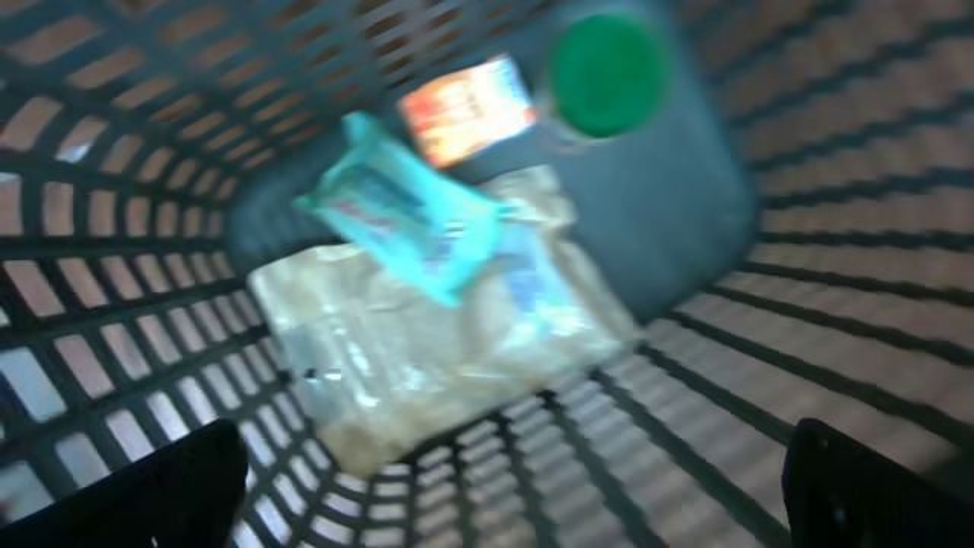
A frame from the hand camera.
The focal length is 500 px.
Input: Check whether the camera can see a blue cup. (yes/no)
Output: No
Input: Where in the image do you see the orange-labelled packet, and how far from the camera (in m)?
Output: (467, 111), 0.343 m
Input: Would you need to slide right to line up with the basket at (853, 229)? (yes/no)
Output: Yes
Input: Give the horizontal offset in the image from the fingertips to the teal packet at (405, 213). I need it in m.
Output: Left: 0.056 m
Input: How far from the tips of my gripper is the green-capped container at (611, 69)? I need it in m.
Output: About 0.259 m
